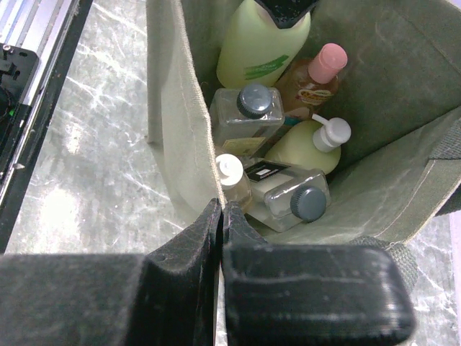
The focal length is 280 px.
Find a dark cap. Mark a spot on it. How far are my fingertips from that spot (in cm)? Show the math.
Where the fingertips would meet: pixel (230, 203), depth ≈ 14.9 cm
Dark cap: pixel (307, 203), depth ≈ 27.9 cm
Ahead = object depth − fingertip depth = 27.9 − 14.9 = 13.0 cm
Right of the fingertips ≈ 7.4 cm
Down from the fingertips ≈ 1.5 cm
Distance = √(ahead² + right² + down²) = √(13.0² + 7.4² + 1.5²) = 15.0 cm
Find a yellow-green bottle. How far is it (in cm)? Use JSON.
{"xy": [268, 32], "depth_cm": 24.9}
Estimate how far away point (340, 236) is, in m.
0.197
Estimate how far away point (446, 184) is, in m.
0.171
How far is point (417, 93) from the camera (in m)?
0.255
